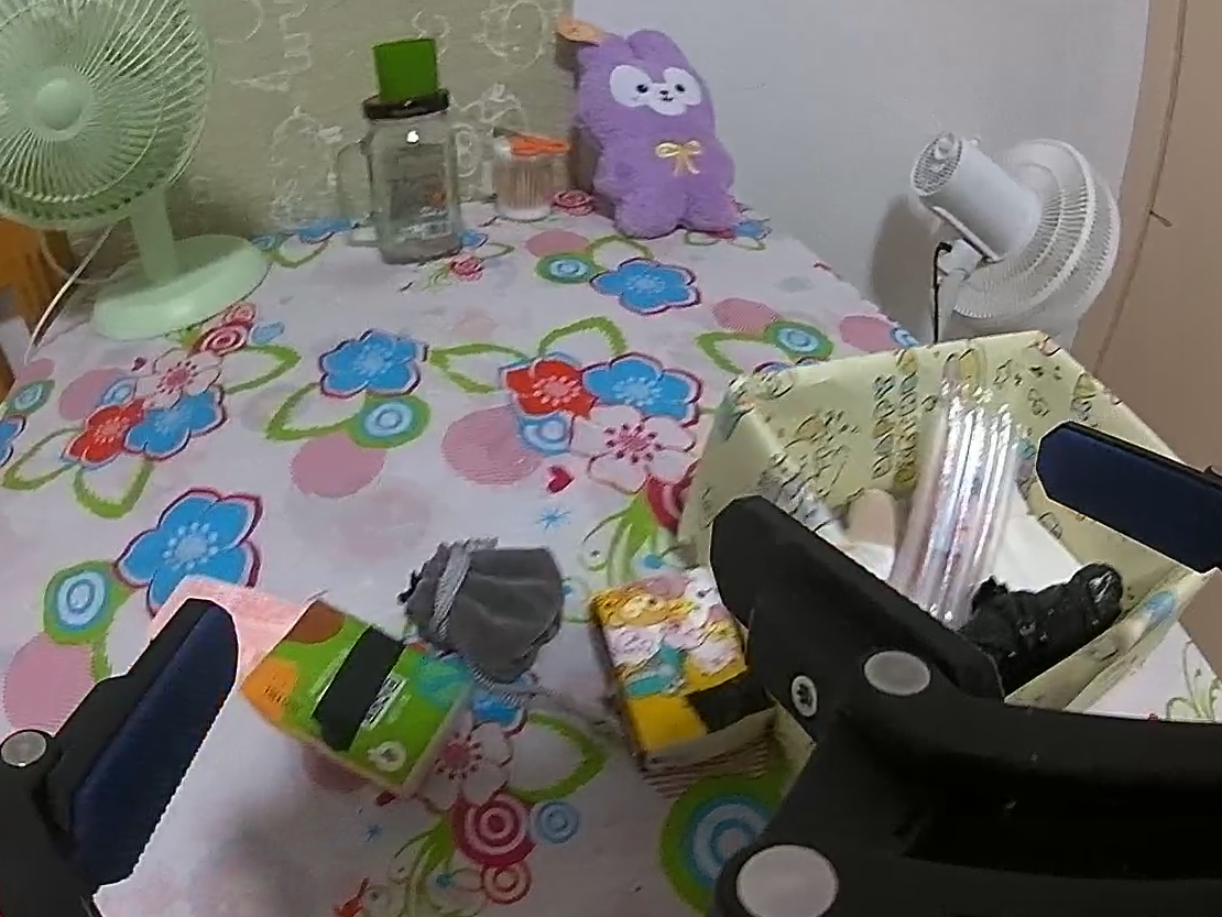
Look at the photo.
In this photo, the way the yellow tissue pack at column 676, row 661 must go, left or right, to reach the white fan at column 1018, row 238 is right.
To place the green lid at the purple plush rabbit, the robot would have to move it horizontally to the right in the image.
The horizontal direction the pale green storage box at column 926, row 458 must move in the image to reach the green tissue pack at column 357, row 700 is left.
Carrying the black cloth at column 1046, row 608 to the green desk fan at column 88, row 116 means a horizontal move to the left in the frame.
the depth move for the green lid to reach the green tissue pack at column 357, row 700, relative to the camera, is closer
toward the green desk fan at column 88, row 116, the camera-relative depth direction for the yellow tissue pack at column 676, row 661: farther
